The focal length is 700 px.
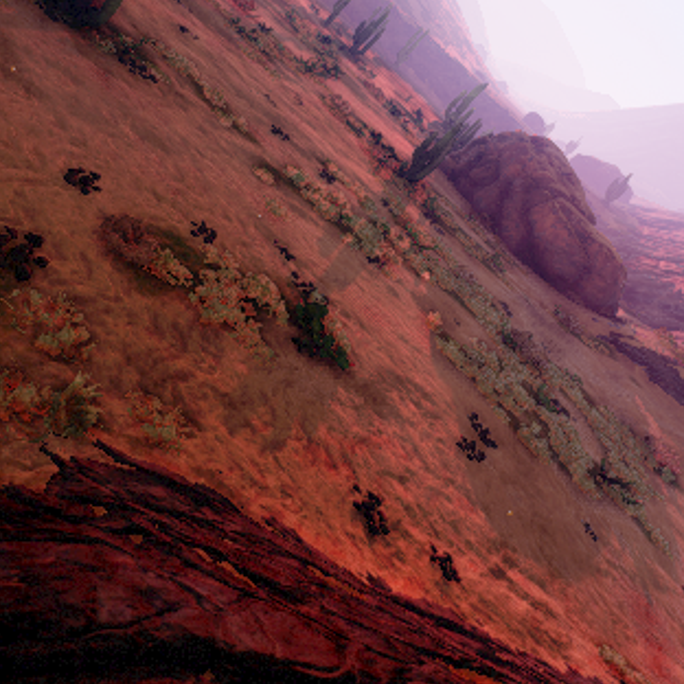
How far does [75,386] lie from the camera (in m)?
6.38

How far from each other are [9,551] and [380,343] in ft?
30.6

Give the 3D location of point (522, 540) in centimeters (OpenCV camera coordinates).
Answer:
(292, 306, 1186)

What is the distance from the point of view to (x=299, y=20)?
37.5 metres

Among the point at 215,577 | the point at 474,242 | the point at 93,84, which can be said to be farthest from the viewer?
the point at 474,242

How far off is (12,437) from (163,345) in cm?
265

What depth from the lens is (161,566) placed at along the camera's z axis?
4.51 meters

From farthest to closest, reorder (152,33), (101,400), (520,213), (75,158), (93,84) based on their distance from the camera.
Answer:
(520,213) → (152,33) → (93,84) → (75,158) → (101,400)

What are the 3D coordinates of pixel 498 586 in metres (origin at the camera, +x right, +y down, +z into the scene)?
(2.09, 3.12, 9.90)

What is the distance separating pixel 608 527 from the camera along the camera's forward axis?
50.3 ft

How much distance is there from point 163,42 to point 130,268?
1002cm

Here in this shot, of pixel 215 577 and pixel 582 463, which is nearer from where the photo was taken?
pixel 215 577

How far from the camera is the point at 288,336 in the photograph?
1082 centimetres

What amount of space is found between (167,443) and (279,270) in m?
5.71

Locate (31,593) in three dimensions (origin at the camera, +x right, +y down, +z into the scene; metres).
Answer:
(-1.64, 1.28, 4.06)

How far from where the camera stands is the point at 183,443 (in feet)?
23.8

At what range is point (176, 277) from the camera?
31.6 feet

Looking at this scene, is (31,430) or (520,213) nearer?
(31,430)

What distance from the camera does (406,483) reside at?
10390mm

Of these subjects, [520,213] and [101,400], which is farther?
[520,213]

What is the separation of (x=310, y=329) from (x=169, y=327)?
10.4ft

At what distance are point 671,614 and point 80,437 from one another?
12.7 metres

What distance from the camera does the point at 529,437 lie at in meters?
15.2
